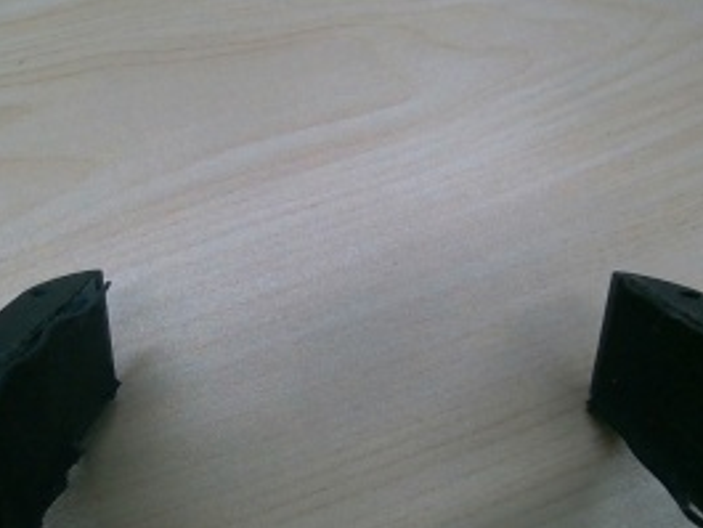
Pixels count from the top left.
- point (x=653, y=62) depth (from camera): 5.7 inches
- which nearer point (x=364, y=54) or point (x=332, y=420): Point (x=332, y=420)
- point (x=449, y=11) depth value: 5.9 inches
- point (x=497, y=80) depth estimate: 5.5 inches
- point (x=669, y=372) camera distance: 3.1 inches
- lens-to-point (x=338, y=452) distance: 3.8 inches
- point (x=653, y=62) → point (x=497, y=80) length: 1.5 inches
